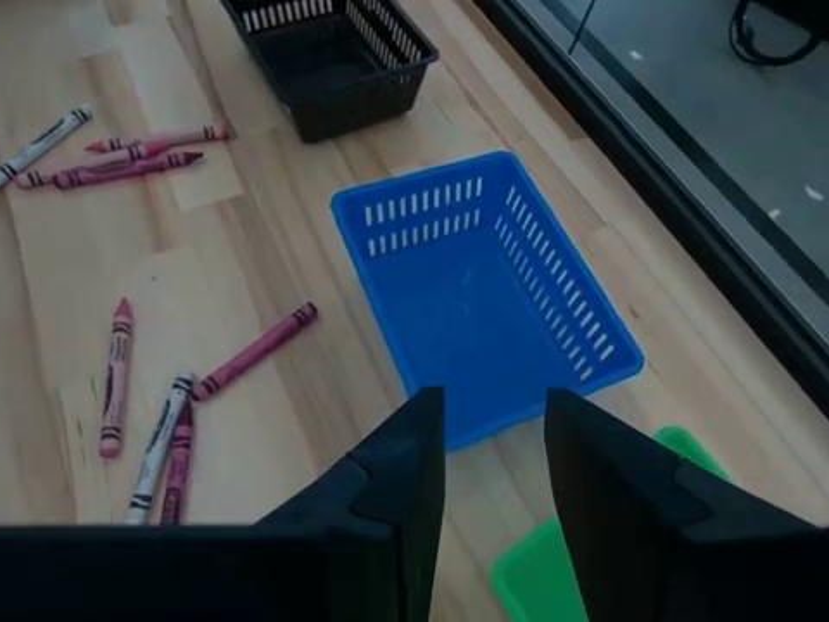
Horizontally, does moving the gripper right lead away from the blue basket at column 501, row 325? no
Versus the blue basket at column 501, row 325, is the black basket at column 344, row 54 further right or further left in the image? left
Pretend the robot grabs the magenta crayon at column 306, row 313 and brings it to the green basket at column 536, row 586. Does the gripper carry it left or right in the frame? right
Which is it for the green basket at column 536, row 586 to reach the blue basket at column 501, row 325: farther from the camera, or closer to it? farther
